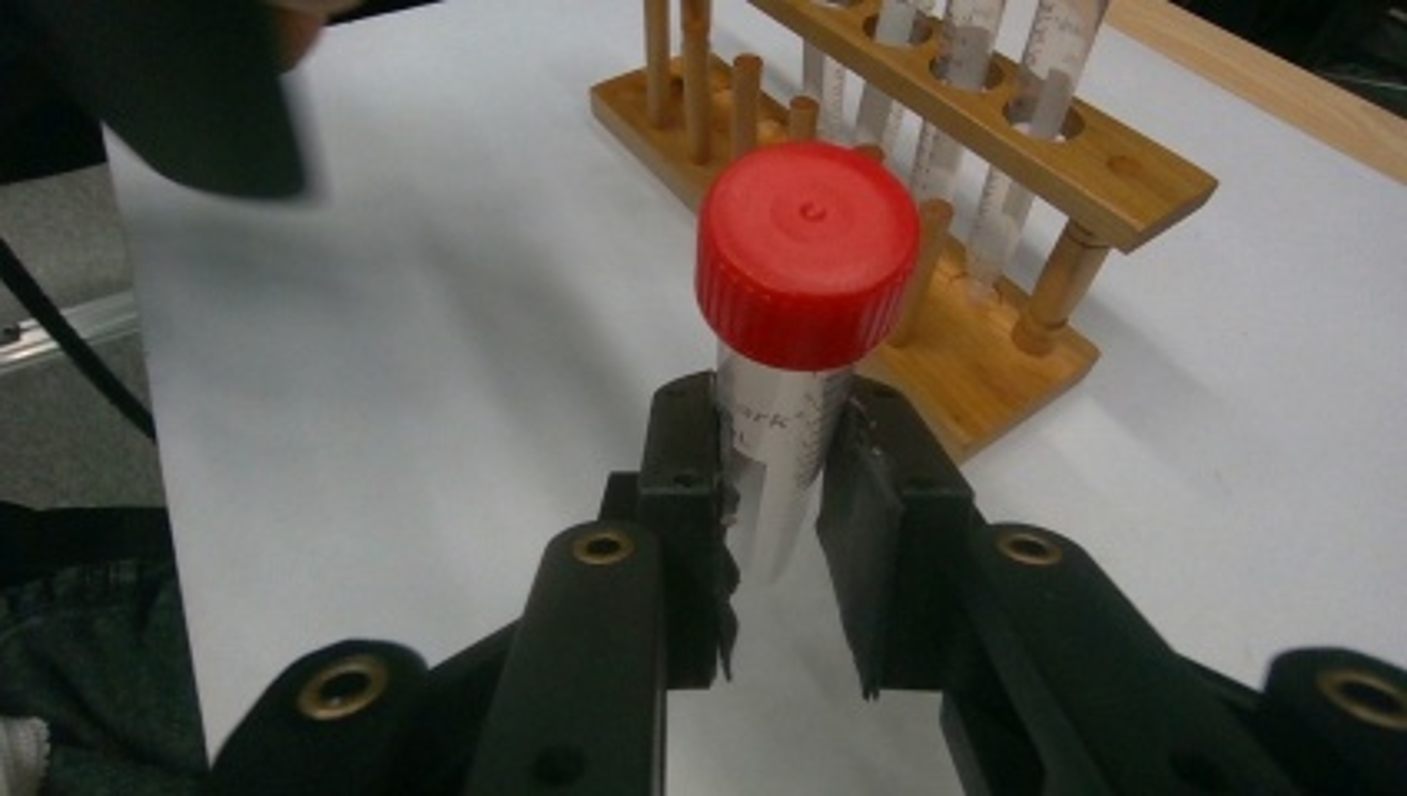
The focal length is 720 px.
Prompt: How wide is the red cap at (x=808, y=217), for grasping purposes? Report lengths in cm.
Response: 1.7

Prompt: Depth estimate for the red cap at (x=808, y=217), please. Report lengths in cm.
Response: 5.6

